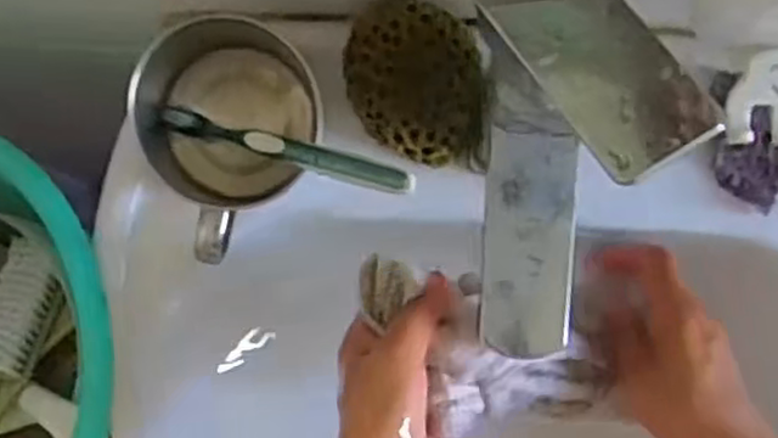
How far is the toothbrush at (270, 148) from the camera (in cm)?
43.2
